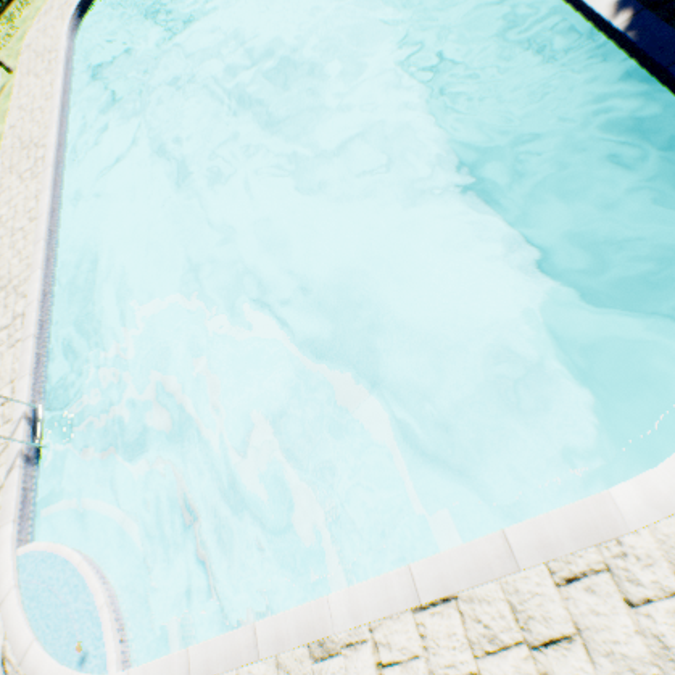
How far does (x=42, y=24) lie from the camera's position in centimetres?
1741

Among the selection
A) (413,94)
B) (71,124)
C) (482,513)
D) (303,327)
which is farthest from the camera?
(71,124)

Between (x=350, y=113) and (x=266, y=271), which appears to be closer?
(x=266, y=271)

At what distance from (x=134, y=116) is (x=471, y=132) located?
12.9 meters

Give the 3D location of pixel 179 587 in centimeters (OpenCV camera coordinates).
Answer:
(-197, 308, 649)

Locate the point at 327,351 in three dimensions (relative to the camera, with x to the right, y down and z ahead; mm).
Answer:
(-174, 222, 8413)

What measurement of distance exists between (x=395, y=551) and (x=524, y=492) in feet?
5.49

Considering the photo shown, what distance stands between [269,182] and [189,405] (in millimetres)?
5485

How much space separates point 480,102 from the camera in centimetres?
893

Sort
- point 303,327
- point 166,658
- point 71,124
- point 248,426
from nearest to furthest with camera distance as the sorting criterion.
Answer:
point 166,658 < point 248,426 < point 303,327 < point 71,124

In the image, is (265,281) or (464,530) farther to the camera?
(265,281)

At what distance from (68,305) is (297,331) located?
5.05 metres

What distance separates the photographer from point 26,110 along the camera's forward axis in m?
14.6

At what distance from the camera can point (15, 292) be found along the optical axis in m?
10.3

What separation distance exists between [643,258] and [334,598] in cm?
529

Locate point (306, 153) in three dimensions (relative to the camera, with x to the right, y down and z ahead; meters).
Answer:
(-0.68, -4.01, 11.02)

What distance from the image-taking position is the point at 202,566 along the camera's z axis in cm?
651

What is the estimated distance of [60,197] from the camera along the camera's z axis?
11.7m

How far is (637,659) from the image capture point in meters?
3.53

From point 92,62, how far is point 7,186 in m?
6.00

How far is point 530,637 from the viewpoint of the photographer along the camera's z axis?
3866 mm

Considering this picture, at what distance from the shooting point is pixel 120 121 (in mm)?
15847

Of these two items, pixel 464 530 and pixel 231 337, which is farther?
pixel 231 337
